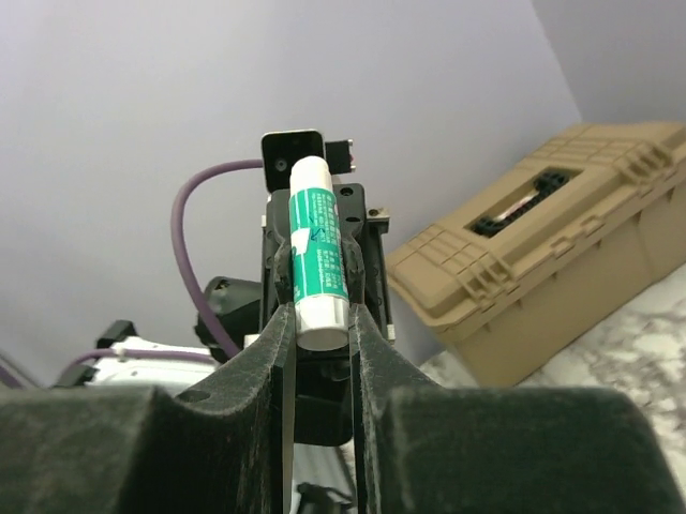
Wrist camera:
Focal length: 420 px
When you look at this photo, can you tell me which of the two, the point at 333,311 or the point at 418,56, is positioned farther away from the camera that took it? Answer: The more distant is the point at 418,56.
Tell me the distance from the camera to the point at 18,307. Report lengths in centimeters. Round it. Answer: 64 cm, roughly.
How far does the camera sit from the point at 394,155 in centimeters? Round it. Answer: 73 cm.
Quick one: how much further out is the point at 539,203 than the point at 356,199 in centimeters? Round it. Answer: It's 33 cm farther away.
What's the distance to the point at 478,240 from the camera position in centimeters? Round it. Answer: Estimated at 59 cm.
Between the point at 18,307 and the point at 418,56, what's the distance in centimeters? Round it. Answer: 76 cm or so.
